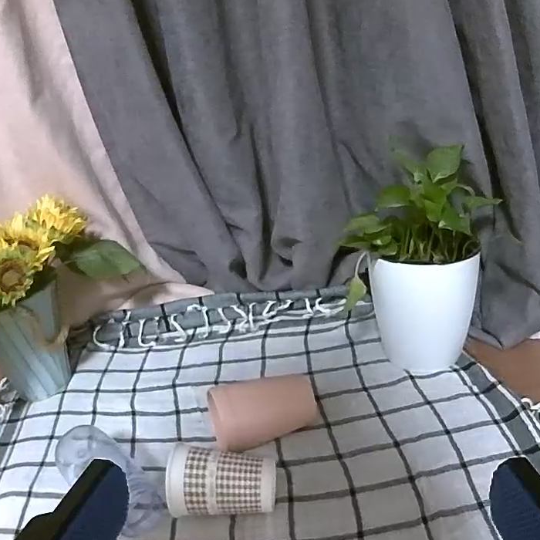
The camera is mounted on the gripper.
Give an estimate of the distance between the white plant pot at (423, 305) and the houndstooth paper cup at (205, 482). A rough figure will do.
About 317 mm.

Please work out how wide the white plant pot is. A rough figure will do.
About 122 mm.

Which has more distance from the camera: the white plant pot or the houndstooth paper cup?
The white plant pot.

